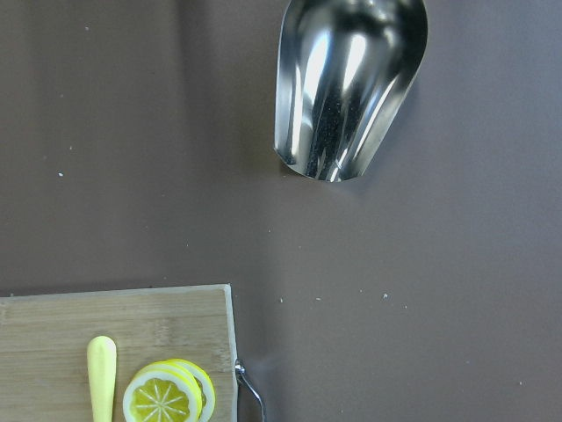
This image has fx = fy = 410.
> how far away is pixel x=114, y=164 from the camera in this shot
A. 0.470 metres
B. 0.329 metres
B
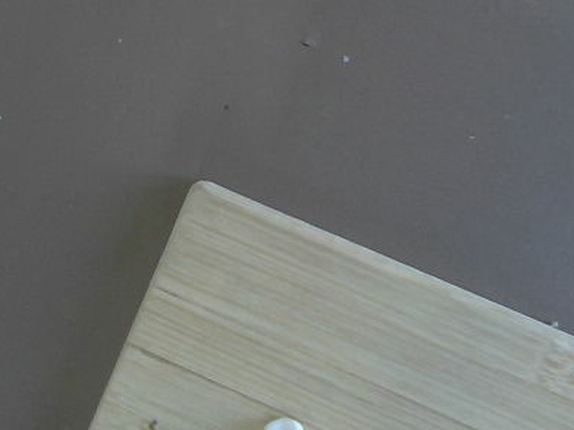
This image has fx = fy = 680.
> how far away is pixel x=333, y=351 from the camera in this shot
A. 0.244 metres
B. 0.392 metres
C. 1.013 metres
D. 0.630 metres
A
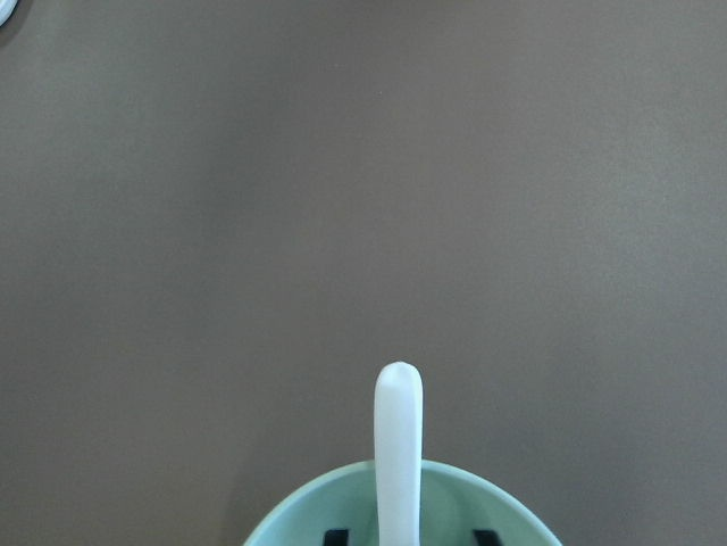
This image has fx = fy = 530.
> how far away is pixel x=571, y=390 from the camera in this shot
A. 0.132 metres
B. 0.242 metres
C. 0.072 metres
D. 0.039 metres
B
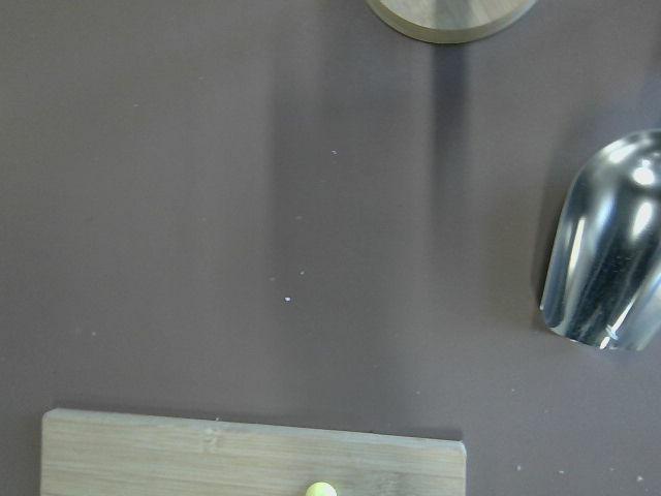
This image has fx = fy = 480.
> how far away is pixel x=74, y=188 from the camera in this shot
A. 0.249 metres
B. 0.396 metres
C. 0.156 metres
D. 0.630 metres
B
